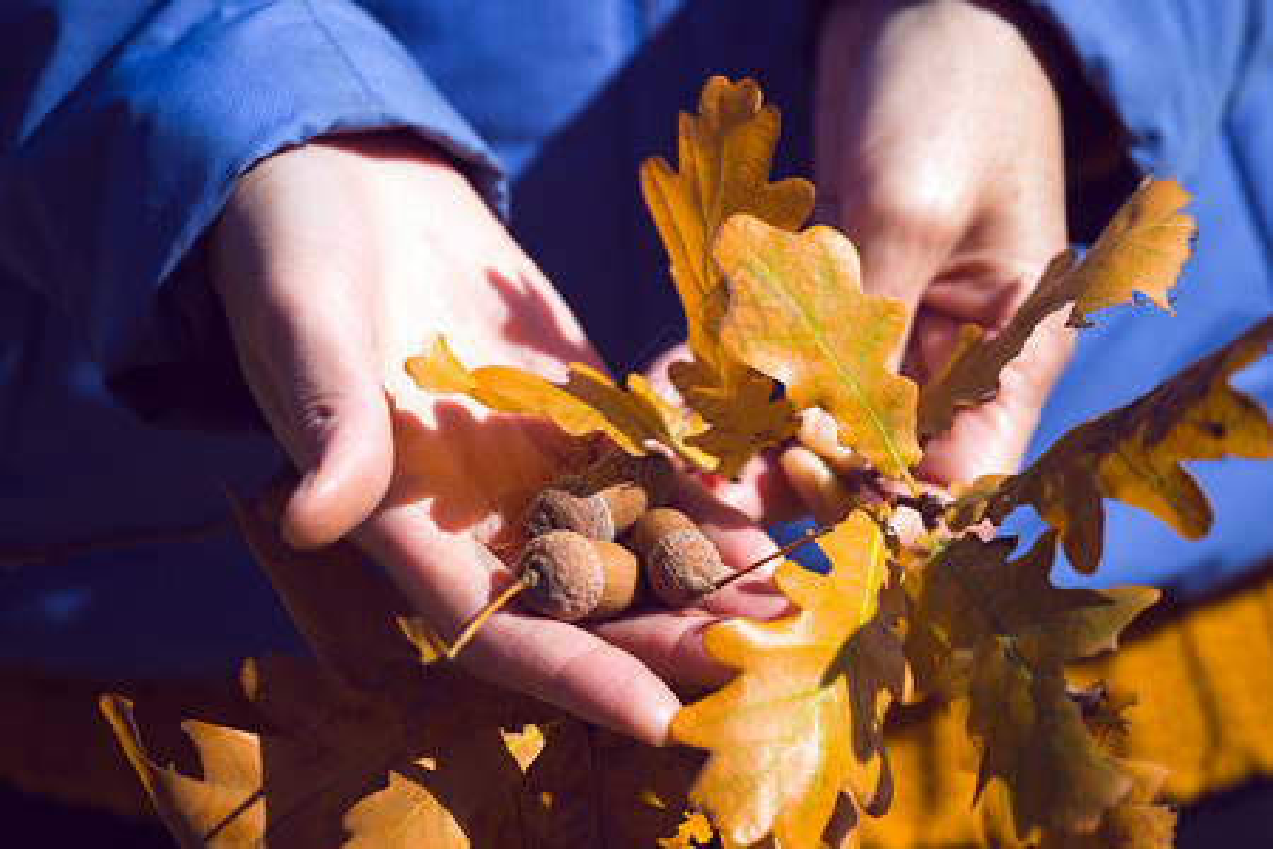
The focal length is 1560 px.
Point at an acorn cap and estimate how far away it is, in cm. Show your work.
Pixel: (572, 510)
Edges: (530, 507), (612, 516)
Size in the image = √((612 - 530)² + (516 - 507)²) = 82 px
Actual size ≈ 1.6 cm
Depth = focal length · actual size / size in the image = 1560 · 1.6 / 82 = 30.4 cm
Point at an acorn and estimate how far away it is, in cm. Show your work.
Pixel: (603, 496)
Edges: (527, 524), (674, 471)
Size in the image = √((674 - 527)² + (524 - 471)²) = 156 px
Actual size ≈ 3.1 cm
Depth = focal length · actual size / size in the image = 1560 · 3.1 / 156 = 31.0 cm
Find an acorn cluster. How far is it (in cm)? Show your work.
Pixel: (615, 544)
Edges: (521, 553), (705, 536)
Size in the image = √((705 - 521)² + (553 - 536)²) = 185 px
Actual size ≈ 3.5 cm
Depth = focal length · actual size / size in the image = 1560 · 3.5 / 185 = 29.5 cm
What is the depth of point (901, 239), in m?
0.358
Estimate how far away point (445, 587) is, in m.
0.284
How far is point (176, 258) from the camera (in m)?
0.326
